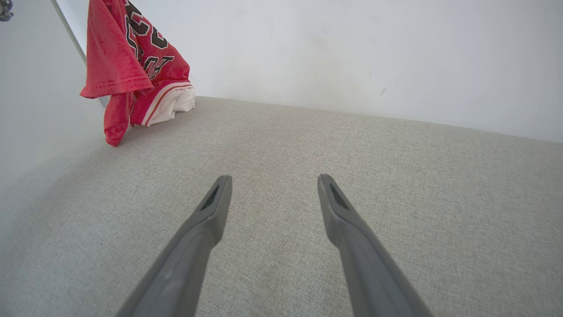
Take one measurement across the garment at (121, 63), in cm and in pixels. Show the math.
Actual span ~ 14.6 cm
Opposite edges: (86, 81), (168, 41)
Span in pixels = sqrt((168 - 86)**2 + (81 - 41)**2) = 91 px
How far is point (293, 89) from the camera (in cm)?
56.5
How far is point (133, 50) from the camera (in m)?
0.313
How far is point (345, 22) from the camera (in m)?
0.430
